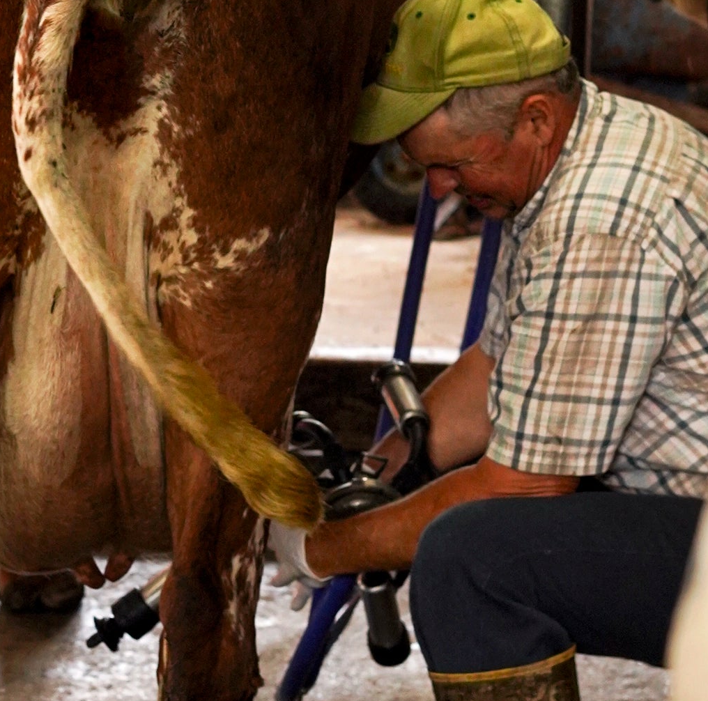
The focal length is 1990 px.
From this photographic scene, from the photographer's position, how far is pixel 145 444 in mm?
2545

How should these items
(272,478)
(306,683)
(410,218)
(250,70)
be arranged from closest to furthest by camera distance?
(272,478) → (250,70) → (306,683) → (410,218)

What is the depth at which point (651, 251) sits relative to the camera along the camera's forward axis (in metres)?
2.45

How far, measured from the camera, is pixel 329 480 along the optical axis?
290 centimetres

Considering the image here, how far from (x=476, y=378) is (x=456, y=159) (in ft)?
1.35

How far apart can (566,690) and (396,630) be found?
19.7 inches

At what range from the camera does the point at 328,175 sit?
8.09 feet

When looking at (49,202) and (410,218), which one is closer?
(49,202)

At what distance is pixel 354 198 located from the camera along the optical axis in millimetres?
10607

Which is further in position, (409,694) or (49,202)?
(409,694)

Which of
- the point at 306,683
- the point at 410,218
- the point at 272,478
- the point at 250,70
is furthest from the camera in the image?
the point at 410,218

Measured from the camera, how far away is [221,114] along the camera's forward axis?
231 cm

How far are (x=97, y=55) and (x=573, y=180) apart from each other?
0.62 m

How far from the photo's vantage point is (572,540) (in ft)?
8.03

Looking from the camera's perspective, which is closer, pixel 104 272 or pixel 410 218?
pixel 104 272

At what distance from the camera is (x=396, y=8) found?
2.88m

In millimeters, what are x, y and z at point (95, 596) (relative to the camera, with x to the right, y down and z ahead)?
(-531, 506, 4074)

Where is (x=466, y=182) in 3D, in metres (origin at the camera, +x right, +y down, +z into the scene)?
(0.15, -0.22, 2.64)

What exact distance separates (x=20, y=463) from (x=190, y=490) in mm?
251

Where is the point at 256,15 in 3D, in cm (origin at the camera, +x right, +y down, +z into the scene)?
(-11, -38, 230)

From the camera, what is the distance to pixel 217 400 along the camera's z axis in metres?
1.96

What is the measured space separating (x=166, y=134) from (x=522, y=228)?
512 millimetres

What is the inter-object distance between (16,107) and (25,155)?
0.18 ft
